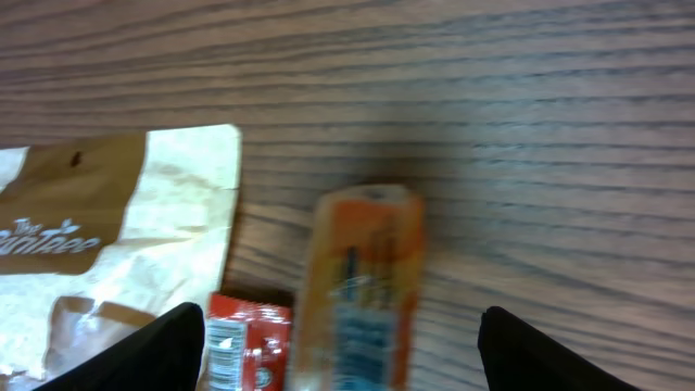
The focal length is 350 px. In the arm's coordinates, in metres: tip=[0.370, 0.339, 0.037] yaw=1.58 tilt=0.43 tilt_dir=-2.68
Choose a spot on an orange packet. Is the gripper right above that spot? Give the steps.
Orange packet: at (358, 300)
Where the gripper would land: (343, 323)
Offset right in the picture ≈ 0.006 m
Offset up in the picture ≈ 0.010 m
Picture right, in the arm's axes = (cos(yaw), sin(yaw)) = (cos(1.58), sin(1.58)) = (-0.009, 1.000)
Picture up, in the arm's axes = (-sin(yaw), cos(yaw)) = (-1.000, -0.009)
Move = offset right * picture right + offset up * picture up = 0.006 * (-0.009, 1.000) + 0.010 * (-1.000, -0.009) = (-0.010, 0.006) m
Goal = tip + move = (0.370, 0.339) + (-0.010, 0.006) = (0.360, 0.345) m
Distance to move = sqrt((-0.010)^2 + 0.006^2) = 0.012 m
Lined up (within 0.02 m)? 0.012 < 0.02, so yes
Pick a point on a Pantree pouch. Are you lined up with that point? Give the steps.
Pantree pouch: at (116, 201)
Where the gripper would land: (343, 323)
Offset right in the picture ≈ -0.103 m
Offset up in the picture ≈ 0.029 m
Picture right, in the arm's axes = (cos(yaw), sin(yaw)) = (cos(1.58), sin(1.58)) = (-0.009, 1.000)
Picture up, in the arm's axes = (-sin(yaw), cos(yaw)) = (-1.000, -0.009)
Move = offset right * picture right + offset up * picture up = -0.103 * (-0.009, 1.000) + 0.029 * (-1.000, -0.009) = (-0.028, -0.103) m
Goal = tip + move = (0.370, 0.339) + (-0.028, -0.103) = (0.342, 0.236) m
Distance to move = sqrt((-0.028)^2 + (-0.103)^2) = 0.107 m
Lined up (within 0.02 m)? 0.107 >= 0.02, so no
